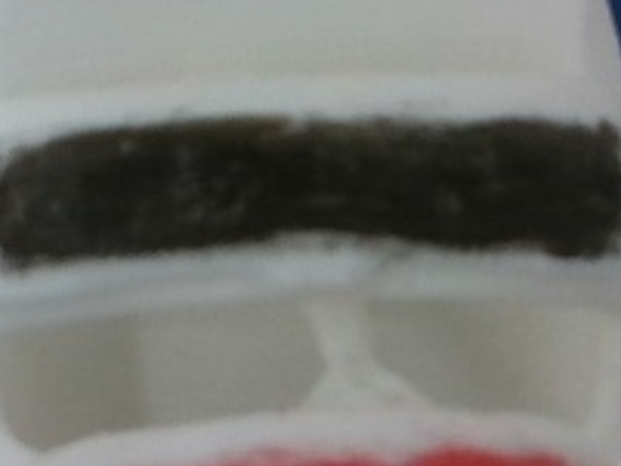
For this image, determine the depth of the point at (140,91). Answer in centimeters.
approximately 9.5 cm
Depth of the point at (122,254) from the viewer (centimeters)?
approximately 9.3 cm
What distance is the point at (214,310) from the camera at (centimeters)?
approximately 9.5 cm
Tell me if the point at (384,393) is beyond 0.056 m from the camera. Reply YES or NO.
YES
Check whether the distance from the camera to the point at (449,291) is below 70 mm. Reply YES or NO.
NO
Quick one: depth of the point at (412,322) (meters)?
approximately 0.097 m
